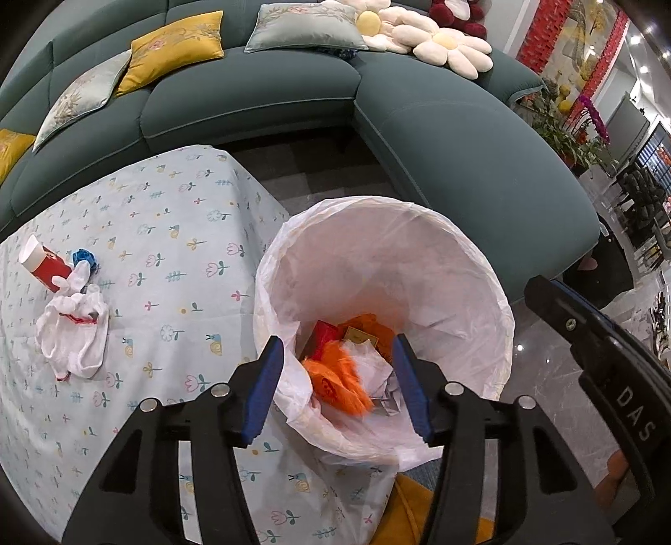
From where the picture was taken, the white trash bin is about thirty-two centimetres away.
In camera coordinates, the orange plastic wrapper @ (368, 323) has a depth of forty-three centimetres.
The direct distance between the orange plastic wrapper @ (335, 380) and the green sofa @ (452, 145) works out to fifty-two centimetres.
